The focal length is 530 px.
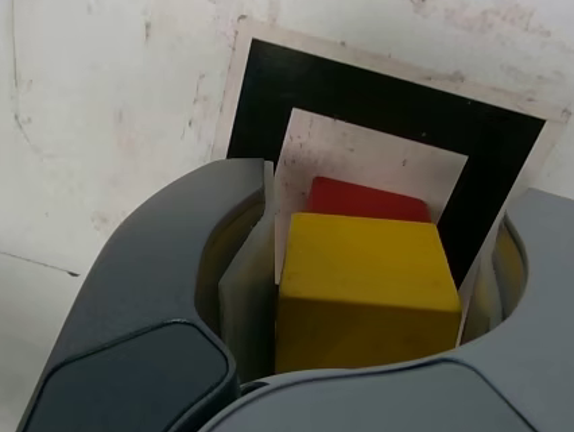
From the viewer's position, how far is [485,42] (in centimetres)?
16.2

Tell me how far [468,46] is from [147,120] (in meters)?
0.11

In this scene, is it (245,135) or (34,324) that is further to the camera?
(34,324)

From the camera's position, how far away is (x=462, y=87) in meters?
0.17

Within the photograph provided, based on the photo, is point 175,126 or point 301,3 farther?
point 175,126

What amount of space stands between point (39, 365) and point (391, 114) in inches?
7.66

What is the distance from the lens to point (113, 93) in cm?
17.8

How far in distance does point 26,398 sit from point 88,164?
0.455 ft

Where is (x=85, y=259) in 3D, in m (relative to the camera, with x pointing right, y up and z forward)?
(-0.083, -0.018, 0.210)

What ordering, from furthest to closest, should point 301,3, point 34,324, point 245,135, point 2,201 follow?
point 34,324 → point 2,201 → point 245,135 → point 301,3

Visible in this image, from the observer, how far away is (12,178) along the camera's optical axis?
0.20 m

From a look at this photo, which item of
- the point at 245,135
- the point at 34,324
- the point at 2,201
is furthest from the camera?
the point at 34,324

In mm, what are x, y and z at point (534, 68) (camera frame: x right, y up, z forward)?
(75, 45, 164)

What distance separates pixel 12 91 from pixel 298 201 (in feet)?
0.35

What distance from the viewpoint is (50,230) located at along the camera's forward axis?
0.673 ft

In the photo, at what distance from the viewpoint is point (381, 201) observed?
0.18 metres

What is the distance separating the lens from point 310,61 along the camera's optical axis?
6.62 inches

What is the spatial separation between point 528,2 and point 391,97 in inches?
1.80

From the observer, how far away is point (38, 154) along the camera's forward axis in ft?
0.62

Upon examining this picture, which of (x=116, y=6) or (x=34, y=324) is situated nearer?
(x=116, y=6)

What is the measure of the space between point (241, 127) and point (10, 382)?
0.583 feet

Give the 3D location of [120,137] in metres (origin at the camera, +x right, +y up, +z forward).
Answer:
(-0.059, 0.028, 0.184)

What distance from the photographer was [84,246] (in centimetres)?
20.7
